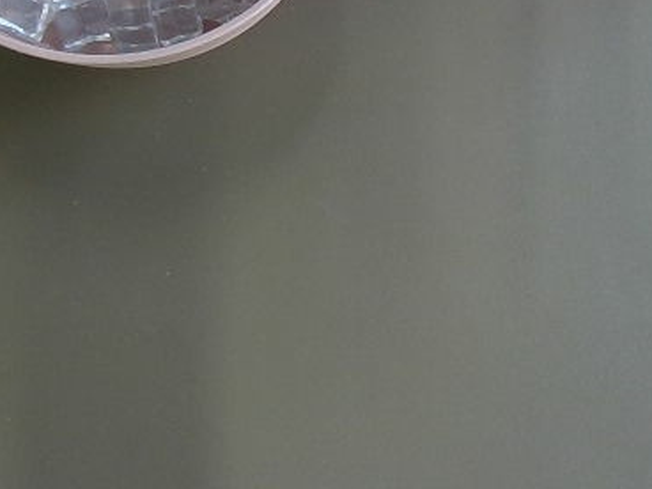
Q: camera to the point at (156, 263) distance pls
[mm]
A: 414
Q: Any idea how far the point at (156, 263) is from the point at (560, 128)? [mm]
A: 218
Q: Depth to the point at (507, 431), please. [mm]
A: 414
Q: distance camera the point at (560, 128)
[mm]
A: 419
